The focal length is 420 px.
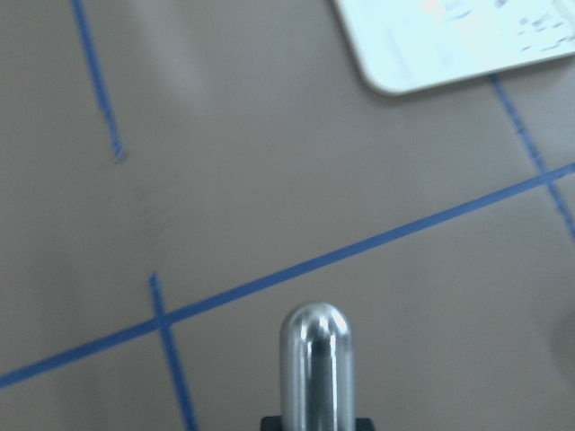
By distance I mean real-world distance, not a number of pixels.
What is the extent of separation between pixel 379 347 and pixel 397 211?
0.139 metres

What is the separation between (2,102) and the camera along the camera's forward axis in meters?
0.421

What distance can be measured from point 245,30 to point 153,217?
0.806 feet

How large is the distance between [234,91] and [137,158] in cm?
12.8

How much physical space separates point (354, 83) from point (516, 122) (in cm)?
19.6

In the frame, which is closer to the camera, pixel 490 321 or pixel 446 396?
pixel 446 396

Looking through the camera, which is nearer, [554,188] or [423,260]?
[423,260]

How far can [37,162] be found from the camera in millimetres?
404

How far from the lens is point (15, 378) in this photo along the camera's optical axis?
0.338 meters

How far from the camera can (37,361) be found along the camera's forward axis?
345 millimetres

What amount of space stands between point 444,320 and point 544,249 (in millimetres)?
143

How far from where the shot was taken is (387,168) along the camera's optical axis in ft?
1.477

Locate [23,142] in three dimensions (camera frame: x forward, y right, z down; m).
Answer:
(0.409, -0.259, -0.074)

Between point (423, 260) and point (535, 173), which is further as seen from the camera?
point (535, 173)

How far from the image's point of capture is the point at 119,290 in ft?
1.219

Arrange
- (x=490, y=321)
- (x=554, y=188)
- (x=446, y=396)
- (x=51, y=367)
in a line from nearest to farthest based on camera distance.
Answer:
1. (x=51, y=367)
2. (x=446, y=396)
3. (x=490, y=321)
4. (x=554, y=188)

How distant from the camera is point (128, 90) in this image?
44.2 cm

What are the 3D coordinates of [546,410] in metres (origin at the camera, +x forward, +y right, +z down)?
(0.381, 0.238, 0.177)

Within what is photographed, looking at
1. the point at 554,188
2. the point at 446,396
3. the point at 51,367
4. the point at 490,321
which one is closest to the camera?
the point at 51,367

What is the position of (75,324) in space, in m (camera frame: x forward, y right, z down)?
(0.358, -0.182, 0.092)

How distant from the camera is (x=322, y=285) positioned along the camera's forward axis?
0.398 meters

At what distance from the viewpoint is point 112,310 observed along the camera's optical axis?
36.6cm

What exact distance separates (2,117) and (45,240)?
142mm
